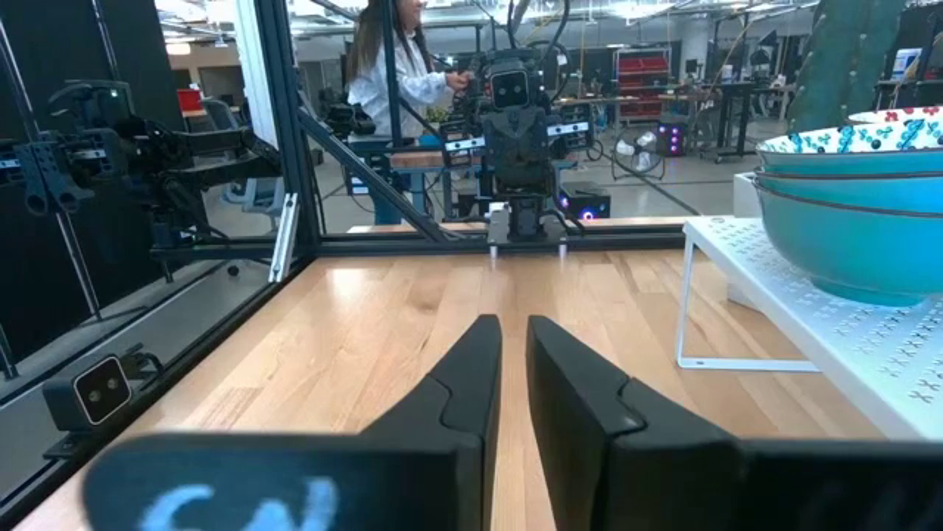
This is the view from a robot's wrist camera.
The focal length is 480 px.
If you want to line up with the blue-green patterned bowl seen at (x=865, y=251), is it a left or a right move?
Right
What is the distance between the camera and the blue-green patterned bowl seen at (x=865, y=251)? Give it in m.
0.218 m
